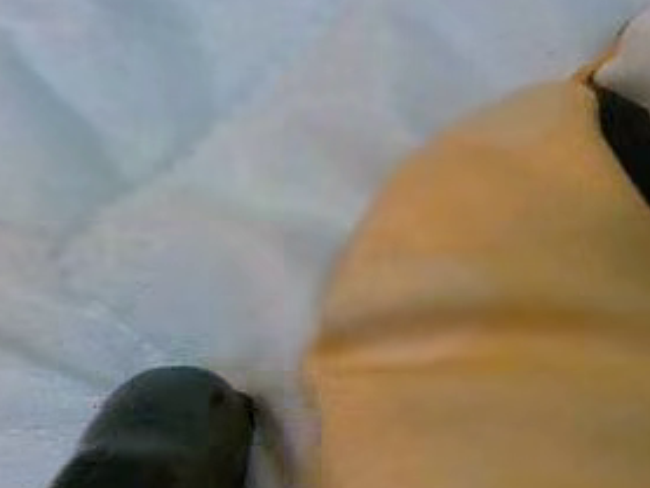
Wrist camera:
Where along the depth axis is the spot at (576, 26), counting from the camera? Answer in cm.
11.2
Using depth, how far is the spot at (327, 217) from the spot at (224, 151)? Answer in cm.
1.8
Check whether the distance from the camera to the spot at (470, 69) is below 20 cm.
Yes.
